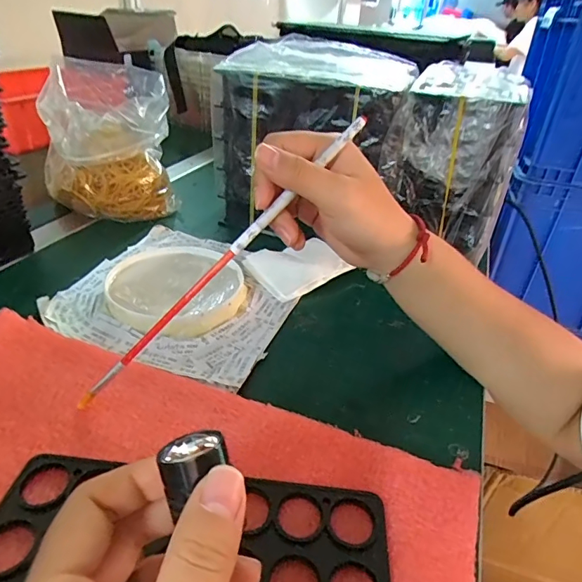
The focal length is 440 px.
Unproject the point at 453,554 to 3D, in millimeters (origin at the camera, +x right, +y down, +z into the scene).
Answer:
(81, 132, 221)

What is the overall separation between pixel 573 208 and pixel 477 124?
0.487 meters

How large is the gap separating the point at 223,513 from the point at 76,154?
438 millimetres

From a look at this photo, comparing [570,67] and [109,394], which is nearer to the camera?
[109,394]

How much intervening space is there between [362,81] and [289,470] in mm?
513

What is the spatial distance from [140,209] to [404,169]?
0.300m

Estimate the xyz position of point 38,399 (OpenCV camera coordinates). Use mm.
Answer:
(-164, 71, 287)

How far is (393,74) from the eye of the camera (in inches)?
21.30

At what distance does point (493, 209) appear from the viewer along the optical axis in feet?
1.421

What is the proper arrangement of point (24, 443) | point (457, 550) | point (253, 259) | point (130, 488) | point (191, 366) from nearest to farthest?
point (130, 488) → point (457, 550) → point (24, 443) → point (191, 366) → point (253, 259)

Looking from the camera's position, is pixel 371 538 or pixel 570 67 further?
pixel 570 67

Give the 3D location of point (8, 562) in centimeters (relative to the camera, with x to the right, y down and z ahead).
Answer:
(-13.1, 12.6, 20.4)

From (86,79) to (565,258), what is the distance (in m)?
0.842

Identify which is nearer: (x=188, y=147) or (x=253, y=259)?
(x=253, y=259)

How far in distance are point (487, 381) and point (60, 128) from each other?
47.6 centimetres

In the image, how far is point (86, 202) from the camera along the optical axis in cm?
50.1

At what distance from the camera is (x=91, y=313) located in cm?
37.2

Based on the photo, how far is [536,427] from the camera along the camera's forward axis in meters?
0.331

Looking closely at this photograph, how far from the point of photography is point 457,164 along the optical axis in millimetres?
413

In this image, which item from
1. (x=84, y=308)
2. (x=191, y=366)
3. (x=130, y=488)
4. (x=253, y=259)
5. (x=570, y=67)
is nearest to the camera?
(x=130, y=488)

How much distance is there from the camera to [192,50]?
80.1 cm

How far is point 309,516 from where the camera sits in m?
0.230

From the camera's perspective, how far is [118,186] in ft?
1.630
